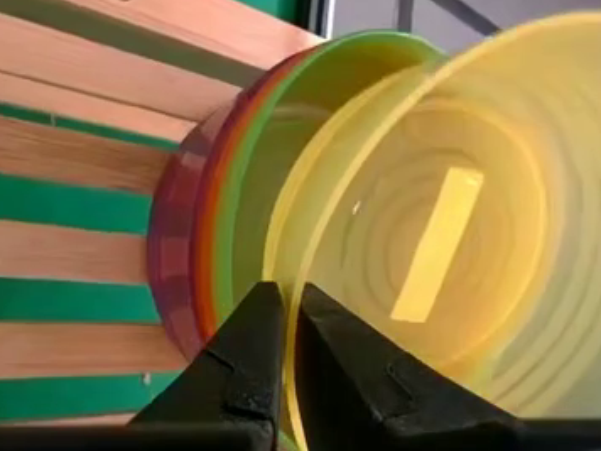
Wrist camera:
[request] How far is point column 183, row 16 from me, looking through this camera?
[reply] Looking through the camera, point column 183, row 16 is about 0.181 metres away.
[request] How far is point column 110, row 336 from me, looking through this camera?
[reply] Looking through the camera, point column 110, row 336 is about 0.165 metres away.
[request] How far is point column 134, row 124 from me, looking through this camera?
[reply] Looking through the camera, point column 134, row 124 is about 0.170 metres away.
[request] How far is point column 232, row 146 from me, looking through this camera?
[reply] Looking through the camera, point column 232, row 146 is about 0.139 metres away.
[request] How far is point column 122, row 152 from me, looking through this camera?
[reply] Looking through the camera, point column 122, row 152 is about 0.167 metres away.
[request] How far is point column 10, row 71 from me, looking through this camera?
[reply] Looking through the camera, point column 10, row 71 is about 0.145 metres away.
